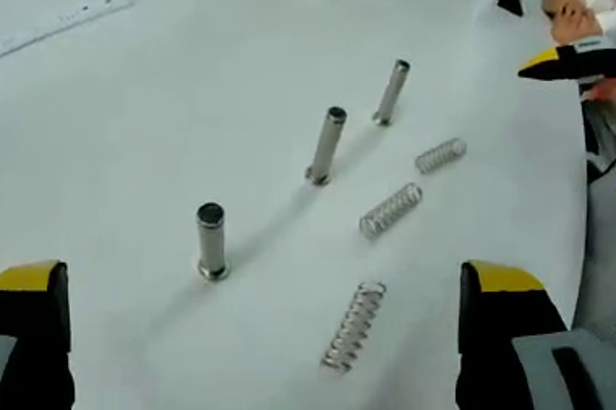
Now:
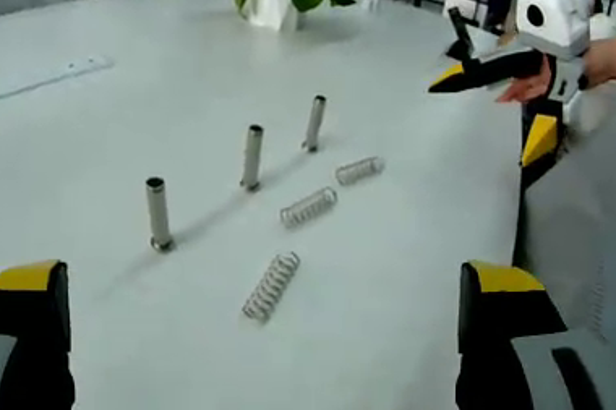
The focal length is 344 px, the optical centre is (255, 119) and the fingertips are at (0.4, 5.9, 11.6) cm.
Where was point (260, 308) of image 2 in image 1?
[343, 355]
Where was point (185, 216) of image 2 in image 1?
[240, 229]
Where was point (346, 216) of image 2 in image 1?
[431, 216]
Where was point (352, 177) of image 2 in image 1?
[433, 164]
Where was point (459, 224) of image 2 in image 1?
[543, 225]
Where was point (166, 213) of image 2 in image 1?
[221, 243]
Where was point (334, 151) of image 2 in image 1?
[406, 121]
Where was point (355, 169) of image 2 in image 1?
[436, 155]
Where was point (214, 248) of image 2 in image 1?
[282, 267]
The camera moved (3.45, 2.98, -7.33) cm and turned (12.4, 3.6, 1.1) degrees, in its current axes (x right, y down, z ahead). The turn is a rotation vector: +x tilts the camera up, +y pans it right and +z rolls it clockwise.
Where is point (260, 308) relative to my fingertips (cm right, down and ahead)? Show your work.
Match in image 1: (343, 355)
Lens distortion: too large to triangulate
Estimated depth: about 19.0 cm
Right of the camera: about 0.3 cm
Down from the camera: about 11.7 cm
Offset = (right, down, depth) - fingertips = (0.3, 11.7, 19.0) - (0.4, 5.9, 11.6) = (-0.1, 5.8, 7.4) cm
Between the fingers? no
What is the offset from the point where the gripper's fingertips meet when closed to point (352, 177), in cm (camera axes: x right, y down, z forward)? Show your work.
Match in image 1: (433, 164)
Lens distortion: too large to triangulate
Estimated depth: about 30.7 cm
Right of the camera: about 9.0 cm
Down from the camera: about 5.4 cm
Offset = (right, down, depth) - fingertips = (9.0, 5.4, 30.7) - (0.4, 5.9, 11.6) = (8.6, -0.5, 19.1) cm
Between the fingers? no
